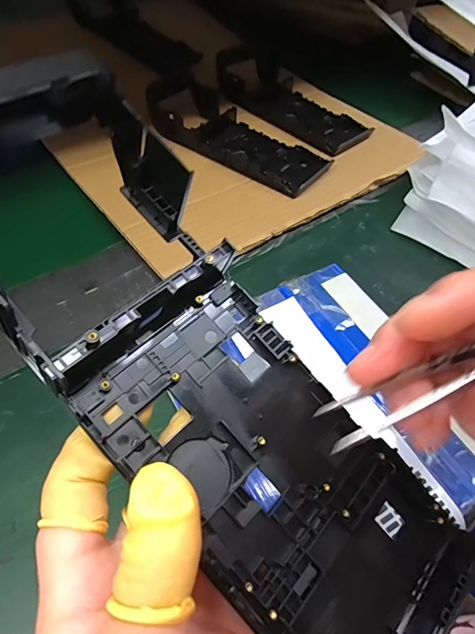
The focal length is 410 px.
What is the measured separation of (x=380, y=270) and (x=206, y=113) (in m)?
0.30

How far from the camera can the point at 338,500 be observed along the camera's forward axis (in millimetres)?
141

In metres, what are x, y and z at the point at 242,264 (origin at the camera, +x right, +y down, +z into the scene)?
(0.005, -0.049, 0.376)

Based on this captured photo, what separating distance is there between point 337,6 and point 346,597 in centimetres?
82.8

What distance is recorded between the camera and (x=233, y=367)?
15.1 cm

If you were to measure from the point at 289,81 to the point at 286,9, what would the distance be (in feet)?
0.93

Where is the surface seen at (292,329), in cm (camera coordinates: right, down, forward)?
(4.4, 1.0, 32.6)

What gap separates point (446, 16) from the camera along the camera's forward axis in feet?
1.81

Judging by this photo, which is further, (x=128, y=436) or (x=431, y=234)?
(x=431, y=234)

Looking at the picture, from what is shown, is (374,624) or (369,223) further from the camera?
(369,223)

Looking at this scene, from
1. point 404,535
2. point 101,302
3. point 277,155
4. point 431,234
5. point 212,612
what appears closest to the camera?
point 212,612

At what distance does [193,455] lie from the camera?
5.35 inches

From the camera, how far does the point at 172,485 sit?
0.342 ft

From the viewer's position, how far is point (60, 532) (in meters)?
0.11

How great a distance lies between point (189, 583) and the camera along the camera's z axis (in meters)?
0.10

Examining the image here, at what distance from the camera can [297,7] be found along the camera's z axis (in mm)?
711

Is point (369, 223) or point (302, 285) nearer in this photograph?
point (302, 285)

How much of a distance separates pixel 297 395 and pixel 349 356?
176mm

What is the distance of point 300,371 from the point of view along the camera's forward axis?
0.16 meters

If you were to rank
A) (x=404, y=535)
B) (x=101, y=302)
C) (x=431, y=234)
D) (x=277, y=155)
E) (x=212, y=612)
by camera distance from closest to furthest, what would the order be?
(x=212, y=612), (x=404, y=535), (x=101, y=302), (x=431, y=234), (x=277, y=155)

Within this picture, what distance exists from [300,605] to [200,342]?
8.9 centimetres

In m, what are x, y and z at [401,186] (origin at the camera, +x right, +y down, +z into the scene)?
(0.174, -0.139, 0.433)
